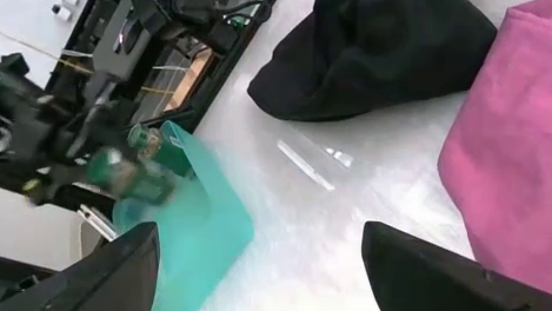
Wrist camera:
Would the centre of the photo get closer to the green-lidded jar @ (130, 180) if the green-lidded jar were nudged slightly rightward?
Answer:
yes
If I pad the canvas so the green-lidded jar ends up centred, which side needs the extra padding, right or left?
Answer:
left
